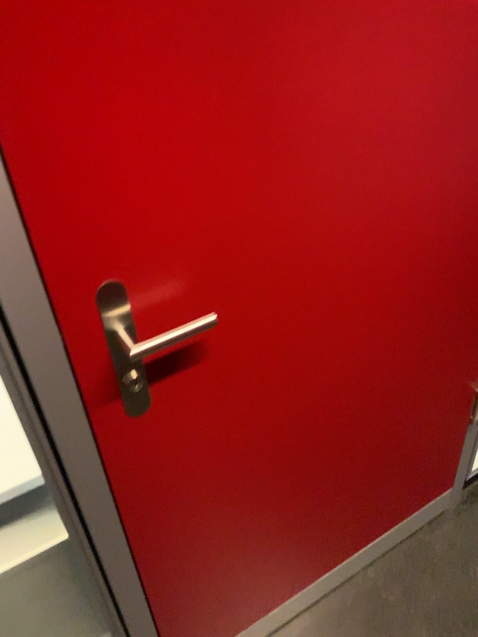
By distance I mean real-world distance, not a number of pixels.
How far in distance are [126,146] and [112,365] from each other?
0.30 metres

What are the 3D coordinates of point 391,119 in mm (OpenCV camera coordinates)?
(233, -293, 802)

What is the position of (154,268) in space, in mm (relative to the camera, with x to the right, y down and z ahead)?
(-111, -57, 700)

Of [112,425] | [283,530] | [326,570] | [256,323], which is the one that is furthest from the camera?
[326,570]

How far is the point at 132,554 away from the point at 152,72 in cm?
81

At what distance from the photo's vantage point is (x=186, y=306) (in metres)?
0.76

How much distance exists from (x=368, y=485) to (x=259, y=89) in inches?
40.2

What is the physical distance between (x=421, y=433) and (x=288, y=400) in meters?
0.54

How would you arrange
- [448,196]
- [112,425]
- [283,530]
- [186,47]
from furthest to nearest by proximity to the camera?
[283,530]
[448,196]
[112,425]
[186,47]

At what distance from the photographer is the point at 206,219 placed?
0.71 metres

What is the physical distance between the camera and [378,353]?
108 cm

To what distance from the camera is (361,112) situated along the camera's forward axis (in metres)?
0.76

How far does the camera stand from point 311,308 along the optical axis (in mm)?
902

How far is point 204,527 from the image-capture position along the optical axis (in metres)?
1.03

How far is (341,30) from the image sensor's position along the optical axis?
0.68 meters

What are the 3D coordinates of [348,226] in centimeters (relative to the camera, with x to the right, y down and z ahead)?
(18, -14, 86)

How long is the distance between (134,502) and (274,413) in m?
0.29

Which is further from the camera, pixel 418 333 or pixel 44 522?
pixel 418 333

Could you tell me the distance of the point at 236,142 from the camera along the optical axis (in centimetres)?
68

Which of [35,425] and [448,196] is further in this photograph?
[448,196]

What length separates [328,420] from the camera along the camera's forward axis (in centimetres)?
109

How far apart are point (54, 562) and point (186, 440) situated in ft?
1.26

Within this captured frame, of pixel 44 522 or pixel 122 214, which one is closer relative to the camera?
pixel 122 214
